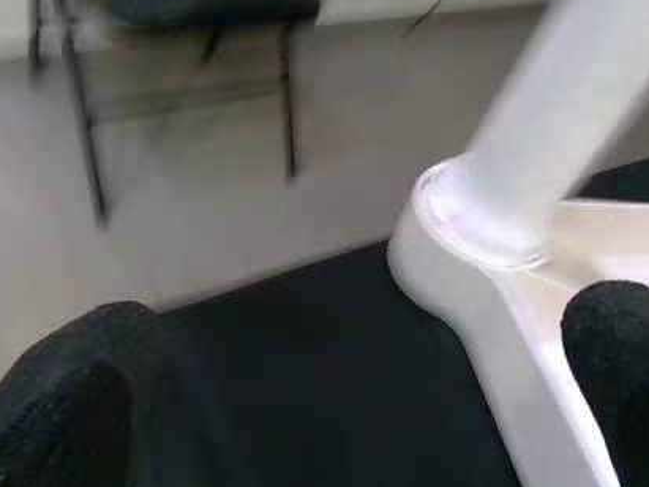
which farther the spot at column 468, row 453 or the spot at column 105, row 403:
the spot at column 468, row 453
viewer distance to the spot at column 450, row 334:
32.0 cm
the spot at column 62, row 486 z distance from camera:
7.0 cm
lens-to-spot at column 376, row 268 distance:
33.9 cm
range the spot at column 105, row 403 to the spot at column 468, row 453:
22.8 cm
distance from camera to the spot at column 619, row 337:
8.8 cm
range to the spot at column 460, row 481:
26.7 cm
